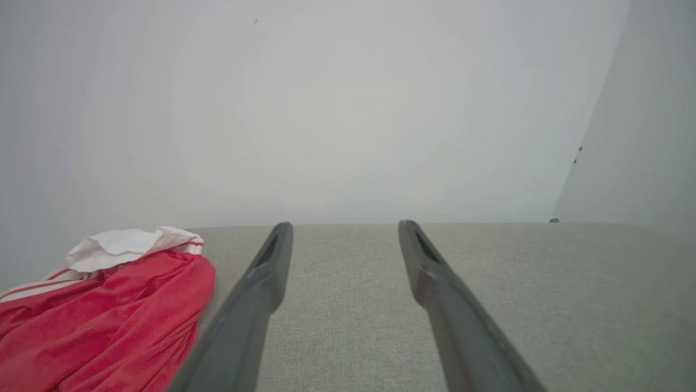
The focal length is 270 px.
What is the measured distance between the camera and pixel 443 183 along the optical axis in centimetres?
65.9

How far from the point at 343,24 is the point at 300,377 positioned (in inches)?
21.42

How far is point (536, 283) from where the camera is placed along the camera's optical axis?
1.089ft

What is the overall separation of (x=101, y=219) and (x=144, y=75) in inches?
13.72

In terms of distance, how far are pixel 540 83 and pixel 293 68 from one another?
1.793 ft

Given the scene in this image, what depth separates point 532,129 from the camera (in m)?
0.633

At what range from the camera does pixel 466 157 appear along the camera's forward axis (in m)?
0.639

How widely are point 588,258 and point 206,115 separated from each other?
0.699m

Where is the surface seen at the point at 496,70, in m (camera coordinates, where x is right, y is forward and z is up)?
(0.323, 0.565, 0.257)

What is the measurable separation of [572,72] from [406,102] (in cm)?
40.0

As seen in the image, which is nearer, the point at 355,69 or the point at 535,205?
the point at 355,69

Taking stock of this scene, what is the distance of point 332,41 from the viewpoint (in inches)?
19.85

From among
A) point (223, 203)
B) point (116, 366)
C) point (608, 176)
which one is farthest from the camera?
point (608, 176)

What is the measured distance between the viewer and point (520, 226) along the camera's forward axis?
479mm

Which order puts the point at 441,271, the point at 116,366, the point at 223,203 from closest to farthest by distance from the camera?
1. the point at 441,271
2. the point at 116,366
3. the point at 223,203

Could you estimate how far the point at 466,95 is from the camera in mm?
578

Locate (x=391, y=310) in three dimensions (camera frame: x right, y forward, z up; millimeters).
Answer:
(49, 293, -133)

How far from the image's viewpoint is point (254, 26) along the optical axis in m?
0.479

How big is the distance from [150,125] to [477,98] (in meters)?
0.683

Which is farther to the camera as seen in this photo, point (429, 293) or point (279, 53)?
point (279, 53)

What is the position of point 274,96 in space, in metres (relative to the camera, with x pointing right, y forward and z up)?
(-0.142, 0.528, 0.185)

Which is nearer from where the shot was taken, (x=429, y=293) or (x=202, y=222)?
(x=429, y=293)

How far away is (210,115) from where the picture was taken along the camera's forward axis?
0.527m
